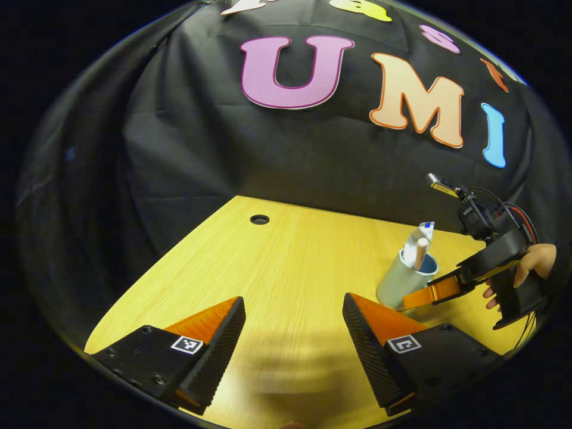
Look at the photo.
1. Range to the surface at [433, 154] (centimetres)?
about 41.6 centimetres
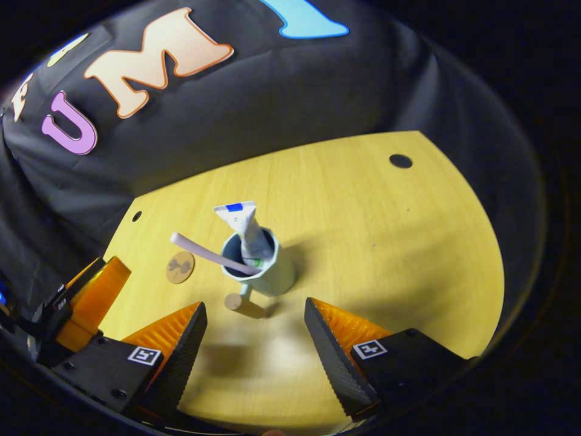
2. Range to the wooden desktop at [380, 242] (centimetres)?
about 28.8 centimetres
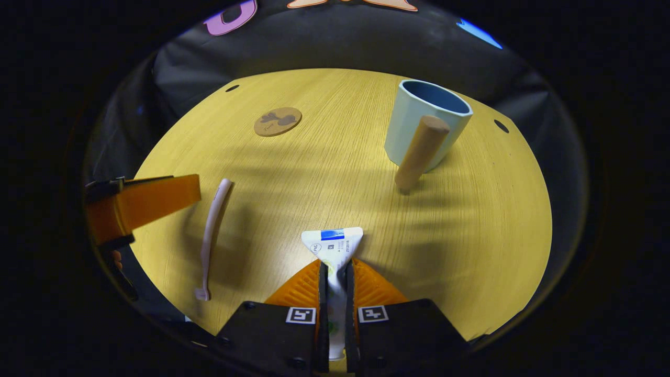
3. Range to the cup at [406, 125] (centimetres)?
about 14.1 centimetres
